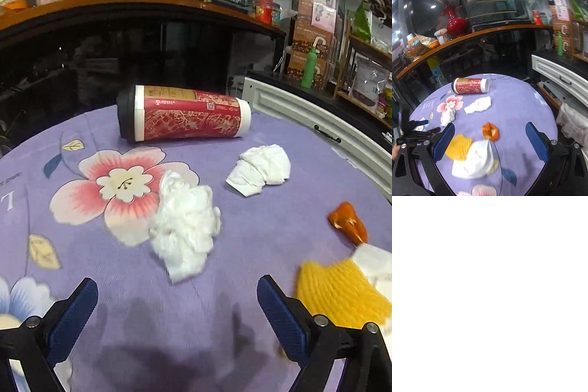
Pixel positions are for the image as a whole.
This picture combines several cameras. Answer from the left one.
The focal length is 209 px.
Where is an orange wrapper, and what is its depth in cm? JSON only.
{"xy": [348, 223], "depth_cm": 16.7}
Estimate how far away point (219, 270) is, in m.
0.161
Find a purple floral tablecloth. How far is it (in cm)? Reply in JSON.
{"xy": [245, 237], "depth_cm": 18.1}
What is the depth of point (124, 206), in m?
0.202
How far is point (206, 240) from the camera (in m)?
0.159
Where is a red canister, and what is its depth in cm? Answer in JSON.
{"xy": [184, 113], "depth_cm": 23.7}
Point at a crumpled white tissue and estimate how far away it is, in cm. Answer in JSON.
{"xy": [186, 227], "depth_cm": 15.7}
